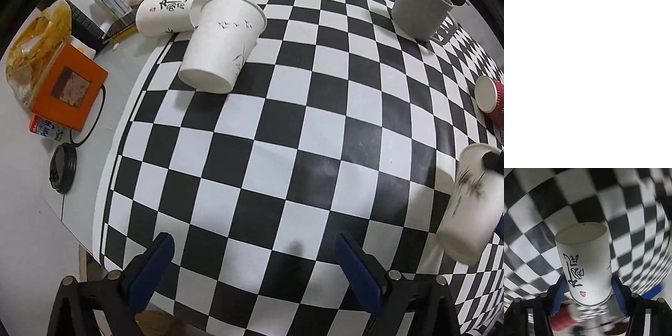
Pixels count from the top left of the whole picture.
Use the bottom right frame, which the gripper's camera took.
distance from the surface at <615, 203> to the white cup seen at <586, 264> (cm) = 9.7
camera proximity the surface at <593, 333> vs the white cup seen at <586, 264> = white cup seen at <586, 264>
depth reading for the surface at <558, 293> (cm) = 8.3
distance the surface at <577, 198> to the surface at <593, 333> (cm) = 221.5
